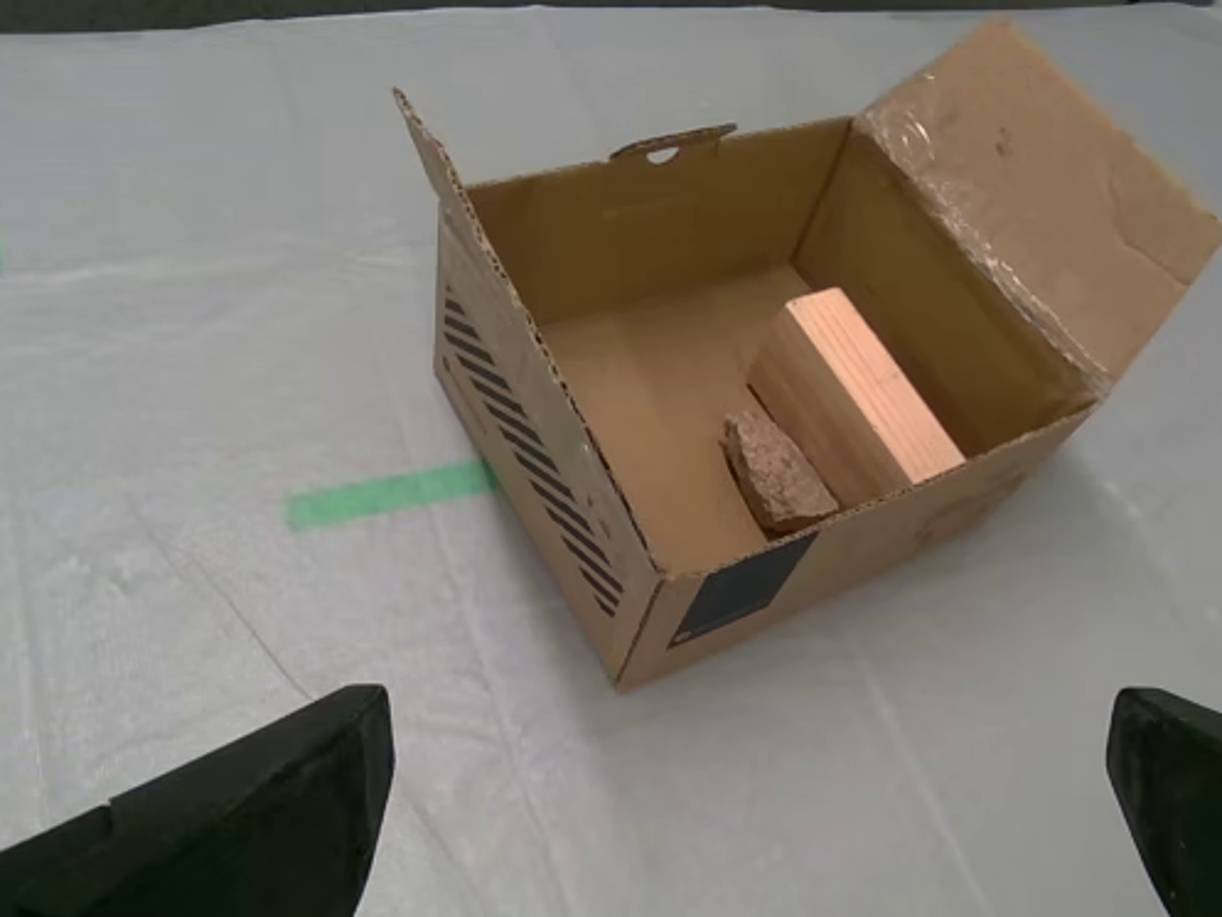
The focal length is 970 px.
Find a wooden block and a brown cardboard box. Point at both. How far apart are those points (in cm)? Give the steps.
Wooden block: at (822, 377), depth ≈ 45.7 cm
Brown cardboard box: at (1014, 247), depth ≈ 44.0 cm
Offset in the image plane ≈ 10.2 cm
Depth offset = 45.7 - 44.0 = 1.7 cm
Straight-line distance = √(offset in the image plane² + depth offset²) = √(10.2² + 1.7²) = 10.3 cm
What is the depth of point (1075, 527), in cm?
52.3
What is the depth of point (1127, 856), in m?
0.433
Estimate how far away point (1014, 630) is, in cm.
48.1
